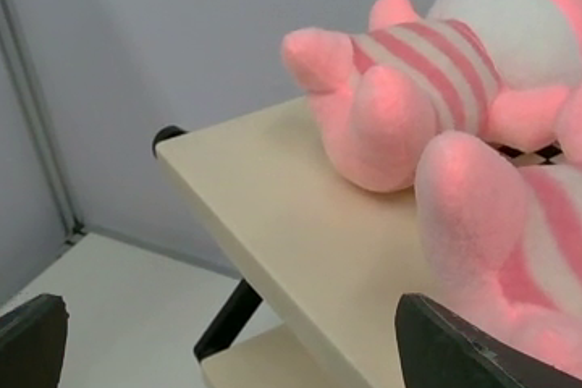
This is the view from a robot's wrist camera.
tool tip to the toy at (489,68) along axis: 7 in
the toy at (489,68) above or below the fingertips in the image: Above
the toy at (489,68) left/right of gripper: Right
